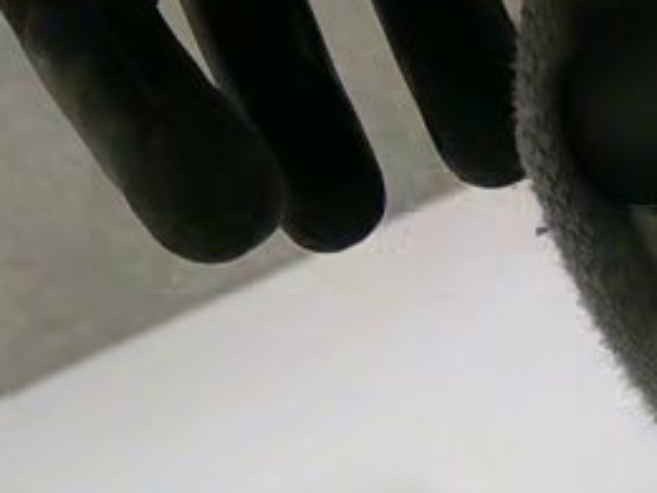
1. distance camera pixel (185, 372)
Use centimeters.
57.7 centimeters
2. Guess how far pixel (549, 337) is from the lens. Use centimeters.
46.1 centimeters
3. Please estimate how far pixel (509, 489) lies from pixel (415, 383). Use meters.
0.107 meters
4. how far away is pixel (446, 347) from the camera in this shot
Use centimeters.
49.0 centimeters
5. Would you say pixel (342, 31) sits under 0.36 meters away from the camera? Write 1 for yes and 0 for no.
0
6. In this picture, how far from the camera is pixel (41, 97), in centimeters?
61.4 centimeters
